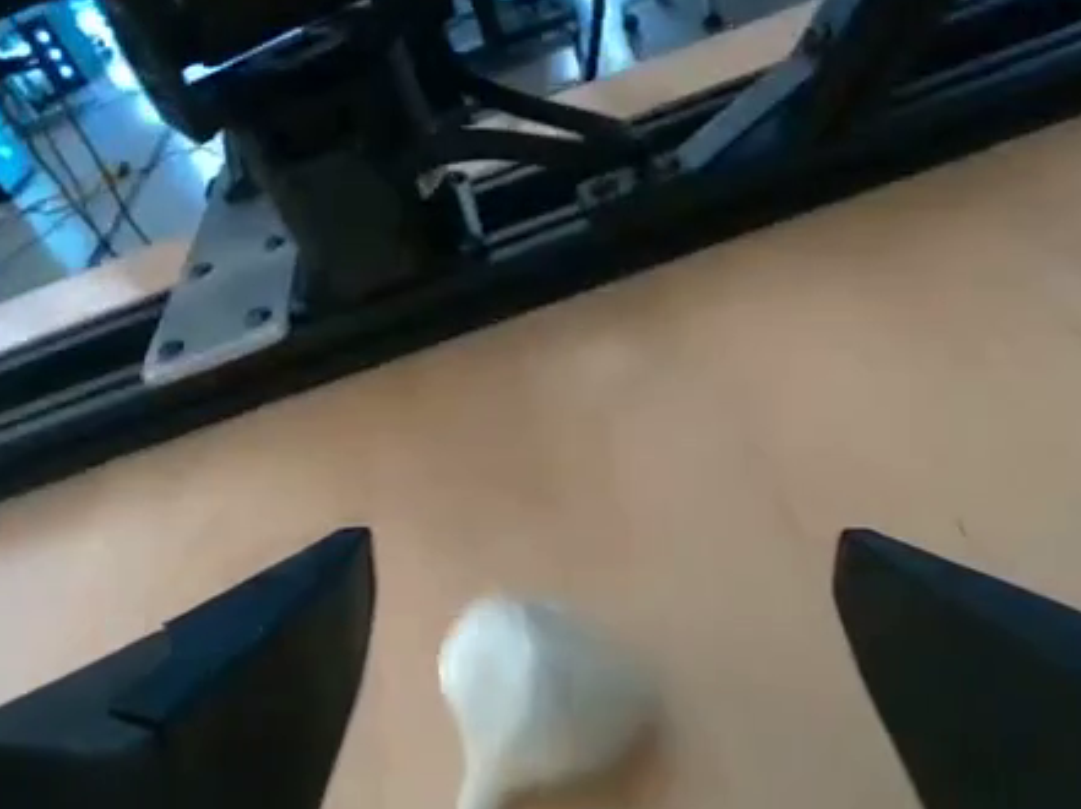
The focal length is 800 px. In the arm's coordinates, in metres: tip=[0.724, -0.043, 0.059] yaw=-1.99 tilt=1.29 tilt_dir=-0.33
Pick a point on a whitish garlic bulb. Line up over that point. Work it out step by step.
Whitish garlic bulb: at (538, 699)
Spot straight below the gripper: (673, 723)
Gap right in the image ≈ -0.019 m
Gap up in the image ≈ -0.002 m
Image right, in the arm's axes = (cos(yaw), sin(yaw)) = (cos(-1.99), sin(-1.99)) = (-0.407, -0.913)
Image up, in the arm's axes = (-sin(yaw), cos(yaw)) = (0.913, -0.407)
Move = gap right × image right + gap up × image up = -0.019 × (-0.407, -0.913) + (-0.002) × (0.913, -0.407) = (0.006, 0.018) m
New position = tip + move = (0.724, -0.043) + (0.006, 0.018) = (0.730, -0.025) m
Length of the move = √(0.006² + 0.018²) = 0.019 m
Already lined up (within 0.02 m)? 0.019 < 0.02, so yes
